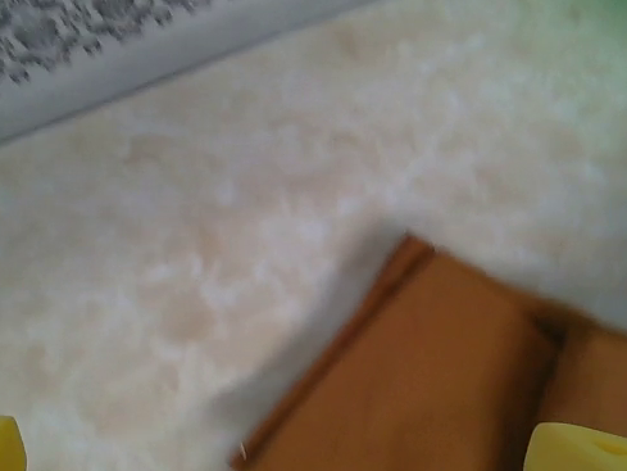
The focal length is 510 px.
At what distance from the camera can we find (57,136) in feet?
1.314

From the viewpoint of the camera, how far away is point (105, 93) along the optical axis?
0.417 metres

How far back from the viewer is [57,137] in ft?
1.312

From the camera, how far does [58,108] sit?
1.343ft

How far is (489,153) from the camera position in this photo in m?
0.393

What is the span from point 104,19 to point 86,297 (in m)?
0.207

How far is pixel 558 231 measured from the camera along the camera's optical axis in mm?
369

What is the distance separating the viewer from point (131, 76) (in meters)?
0.417

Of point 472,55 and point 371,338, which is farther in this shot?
point 472,55

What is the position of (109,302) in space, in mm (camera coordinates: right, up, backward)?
(-146, -48, -348)

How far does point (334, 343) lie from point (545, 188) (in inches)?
7.80

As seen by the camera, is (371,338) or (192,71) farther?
(192,71)

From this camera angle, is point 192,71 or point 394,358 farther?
point 192,71

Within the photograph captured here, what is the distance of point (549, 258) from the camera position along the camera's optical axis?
1.185 feet

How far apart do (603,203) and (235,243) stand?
266 millimetres

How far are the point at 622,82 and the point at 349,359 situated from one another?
31.5cm

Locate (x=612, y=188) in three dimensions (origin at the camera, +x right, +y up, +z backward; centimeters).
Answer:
(21.5, 3.4, -38.2)

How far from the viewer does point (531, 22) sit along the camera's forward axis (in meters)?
0.441

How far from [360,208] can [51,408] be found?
25.6cm

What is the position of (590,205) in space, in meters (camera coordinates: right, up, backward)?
(0.197, 0.021, -0.377)

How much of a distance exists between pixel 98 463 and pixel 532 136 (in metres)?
0.387
